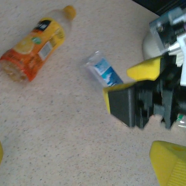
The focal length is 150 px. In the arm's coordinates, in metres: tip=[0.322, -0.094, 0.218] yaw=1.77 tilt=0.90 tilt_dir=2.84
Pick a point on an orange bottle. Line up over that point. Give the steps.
Orange bottle: at (36, 42)
Going straight down, the gripper lands at: (16, 140)
Error right in the image ≈ 0.005 m
Error up in the image ≈ 0.162 m
Image right, in the arm's axes = (cos(yaw), sin(yaw)) = (cos(1.77), sin(1.77)) = (-0.198, 0.980)
Image up, in the arm's axes = (-sin(yaw), cos(yaw)) = (-0.980, -0.198)
Move = error right × image right + error up × image up = 0.005 × (-0.198, 0.980) + 0.162 × (-0.980, -0.198) = (-0.160, -0.027) m
Target = tip + move = (0.322, -0.094) + (-0.160, -0.027) = (0.162, -0.121) m
Length of the move = √((-0.160)² + (-0.027)²) = 0.162 m
Lined up already (within 0.02 m)? 0.162 ≥ 0.02, so no
